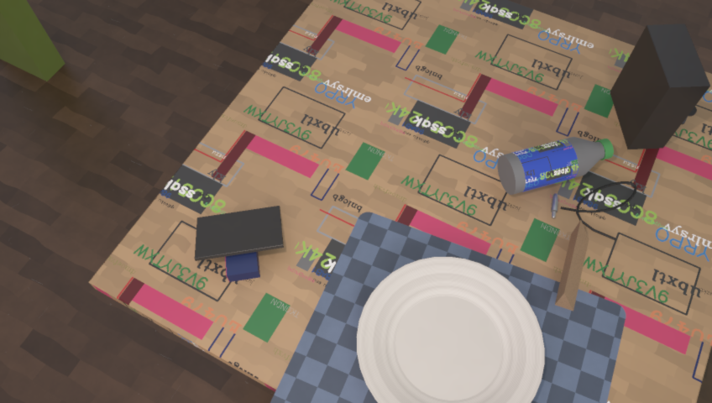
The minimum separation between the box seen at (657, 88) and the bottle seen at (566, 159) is 1.8 inches.
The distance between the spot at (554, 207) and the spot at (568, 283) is 5.1 inches.
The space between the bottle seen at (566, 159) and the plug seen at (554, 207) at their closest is 0.6 inches.
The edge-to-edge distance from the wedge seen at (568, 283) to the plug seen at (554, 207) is 1.2 inches.
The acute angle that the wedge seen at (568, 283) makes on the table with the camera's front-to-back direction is 21 deg.
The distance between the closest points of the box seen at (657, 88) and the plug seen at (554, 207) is 5.7 inches.
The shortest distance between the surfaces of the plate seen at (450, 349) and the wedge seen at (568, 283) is 1.5 inches.
